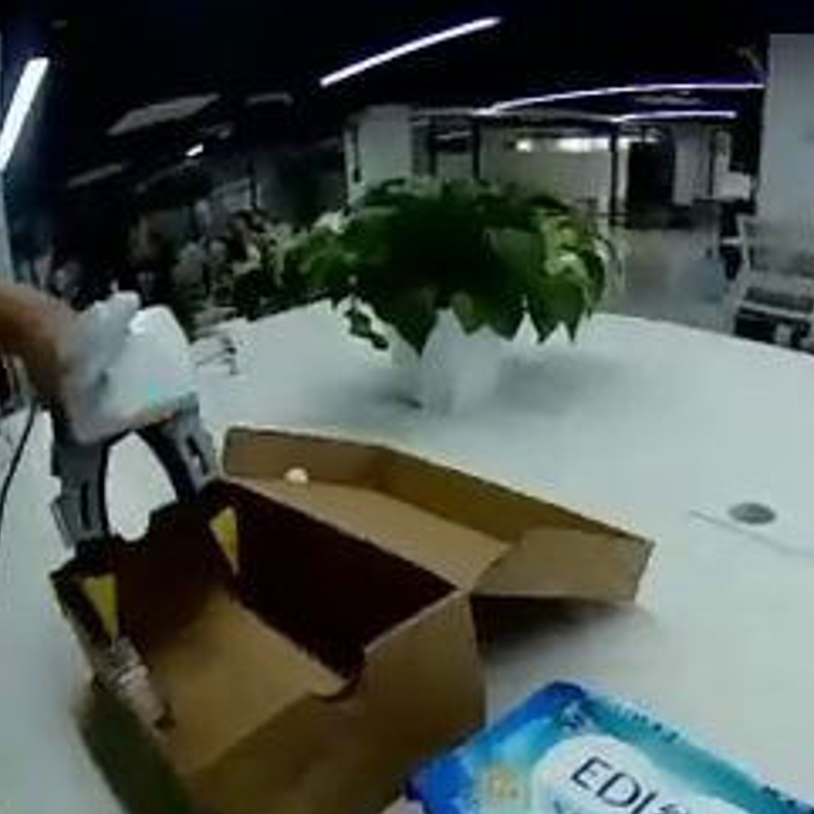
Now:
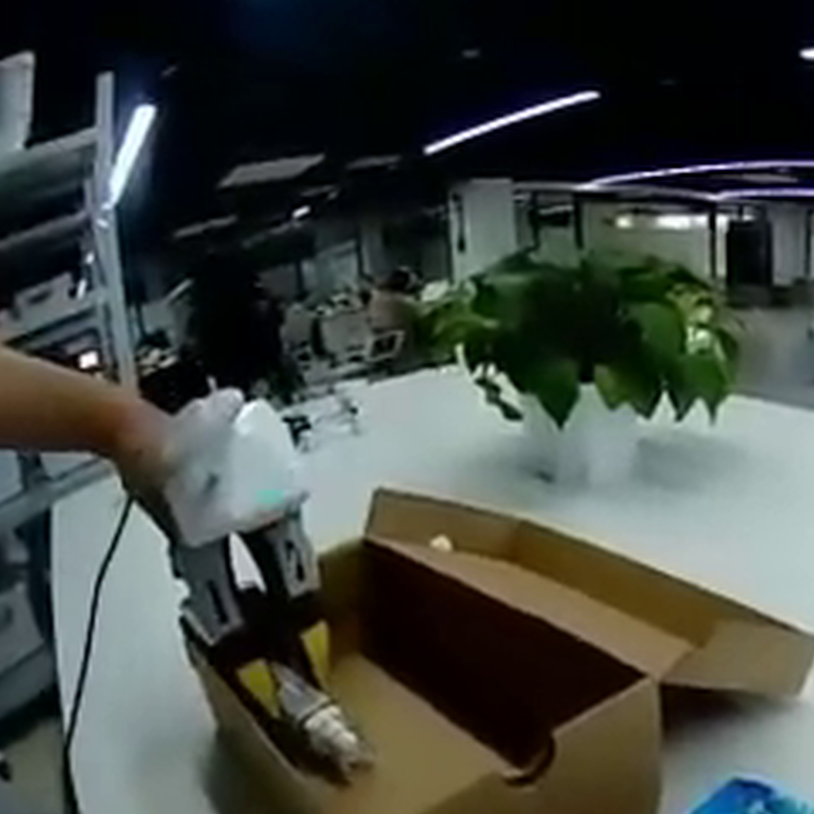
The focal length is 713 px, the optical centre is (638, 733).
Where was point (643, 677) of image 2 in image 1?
[453, 589]
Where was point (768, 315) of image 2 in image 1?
[666, 235]
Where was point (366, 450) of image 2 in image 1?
[243, 389]
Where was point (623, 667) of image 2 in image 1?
[437, 581]
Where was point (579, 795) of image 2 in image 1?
[399, 705]
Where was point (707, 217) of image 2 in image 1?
[609, 140]
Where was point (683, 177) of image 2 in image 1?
[585, 100]
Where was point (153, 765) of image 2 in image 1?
[36, 716]
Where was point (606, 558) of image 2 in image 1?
[453, 479]
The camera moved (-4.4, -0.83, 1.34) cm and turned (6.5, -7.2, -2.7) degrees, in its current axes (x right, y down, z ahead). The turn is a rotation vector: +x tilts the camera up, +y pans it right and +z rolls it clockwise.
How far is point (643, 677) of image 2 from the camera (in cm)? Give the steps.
In image 1: (453, 589)
Lens distortion: small
Without the rotation = (453, 589) rotated by (-6.5, 7.2, 2.7) degrees = (553, 668)
Shift in x = 553 - 643 = -90 px
Pixels from centre = 553 - 638 = -85 px
Depth = (focal length · move right - pixels from centre · move ahead) / shift = (713 · (-4.4) - (-85) · 1.34) / (-90) = (-3137.2 - (-113.9)) / (-90) = -3023.3 / (-90) = 33.6 cm
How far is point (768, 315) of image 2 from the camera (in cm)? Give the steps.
In image 1: (666, 235)
Lens distortion: too large to triangulate
Estimated depth ≈ 490.2 cm
